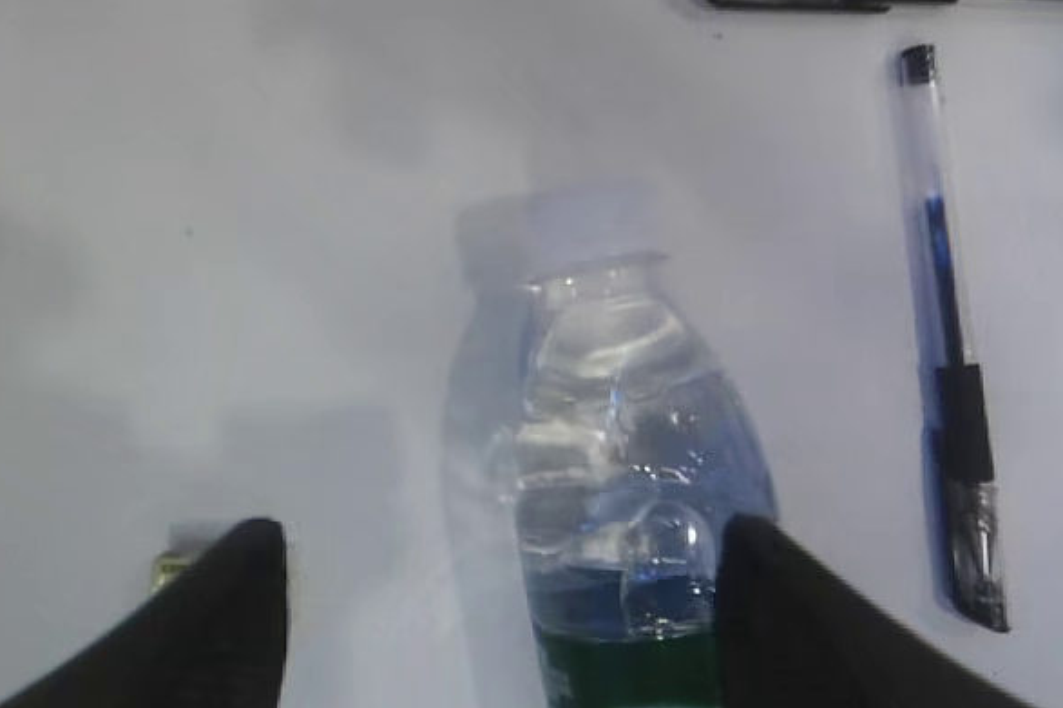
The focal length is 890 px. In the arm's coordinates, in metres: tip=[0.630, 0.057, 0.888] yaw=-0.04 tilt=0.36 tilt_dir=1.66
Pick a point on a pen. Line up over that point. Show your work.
Pen: pixel (964, 462)
Where the gripper would land: (514, 470)
Gap right in the image ≈ 0.109 m
Gap up in the image ≈ 0.003 m
Image right, in the arm's axes = (cos(yaw), sin(yaw)) = (cos(-0.04), sin(-0.04)) = (0.999, -0.040)
Image up, in the arm's axes = (-sin(yaw), cos(yaw)) = (0.040, 0.999)
Move = gap right × image right + gap up × image up = 0.109 × (0.999, -0.040) + 0.003 × (0.040, 0.999) = (0.109, -0.001) m
Goal = tip + move = (0.630, 0.057) + (0.109, -0.001) = (0.739, 0.056) m
Distance to move = √(0.109² + (-0.001)²) = 0.109 m
Lined up before the move (within 0.02 m)? 0.109 ≥ 0.02, so no
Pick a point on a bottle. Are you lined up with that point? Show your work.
Bottle: pixel (654, 404)
Where the gripper would land: (514, 470)
Gap right in the image ≈ 0.034 m
Gap up in the image ≈ 0.017 m
Image right, in the arm's axes = (cos(yaw), sin(yaw)) = (cos(-0.04), sin(-0.04)) = (0.999, -0.040)
Image up, in the arm's axes = (-sin(yaw), cos(yaw)) = (0.040, 0.999)
Move = gap right × image right + gap up × image up = 0.034 × (0.999, -0.040) + 0.017 × (0.040, 0.999) = (0.035, 0.016) m
Goal = tip + move = (0.630, 0.057) + (0.035, 0.016) = (0.665, 0.073) m
Distance to move = √(0.035² + 0.016²) = 0.038 m
Lined up (within 0.02 m)? 0.038 ≥ 0.02, so no
